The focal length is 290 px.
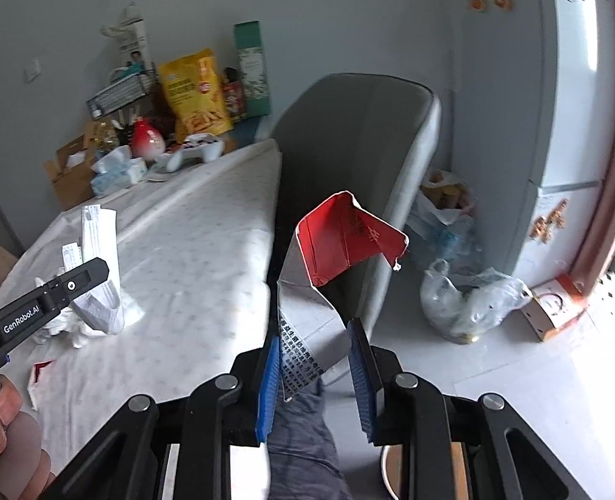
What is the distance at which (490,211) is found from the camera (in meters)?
0.935

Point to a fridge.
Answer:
[552,115]

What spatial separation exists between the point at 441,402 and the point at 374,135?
0.454 meters

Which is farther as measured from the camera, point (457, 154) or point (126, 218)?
point (457, 154)

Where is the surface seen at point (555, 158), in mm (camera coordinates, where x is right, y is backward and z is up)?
(707, -585, 264)

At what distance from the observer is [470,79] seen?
812 mm

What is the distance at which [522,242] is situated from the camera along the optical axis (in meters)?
0.779

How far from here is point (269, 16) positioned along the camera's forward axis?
0.788m

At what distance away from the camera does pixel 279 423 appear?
317 millimetres

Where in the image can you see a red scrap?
(38, 371)

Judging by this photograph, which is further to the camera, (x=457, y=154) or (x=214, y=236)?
(x=457, y=154)

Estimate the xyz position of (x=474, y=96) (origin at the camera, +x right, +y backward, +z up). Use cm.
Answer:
(60.5, -83.5, 55.9)

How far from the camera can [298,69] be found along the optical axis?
92.1 centimetres

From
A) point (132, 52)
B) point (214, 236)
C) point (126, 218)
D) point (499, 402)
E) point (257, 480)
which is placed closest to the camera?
point (499, 402)

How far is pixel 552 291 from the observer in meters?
0.890

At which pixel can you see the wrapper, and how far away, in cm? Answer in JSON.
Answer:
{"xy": [98, 258], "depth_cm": 17.6}

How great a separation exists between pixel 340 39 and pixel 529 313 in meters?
1.286

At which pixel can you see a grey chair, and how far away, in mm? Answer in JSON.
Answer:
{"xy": [361, 139], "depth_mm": 502}

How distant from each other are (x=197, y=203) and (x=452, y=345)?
966 mm

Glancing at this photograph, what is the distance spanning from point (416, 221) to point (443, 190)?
171mm

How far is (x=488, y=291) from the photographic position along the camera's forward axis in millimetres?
833
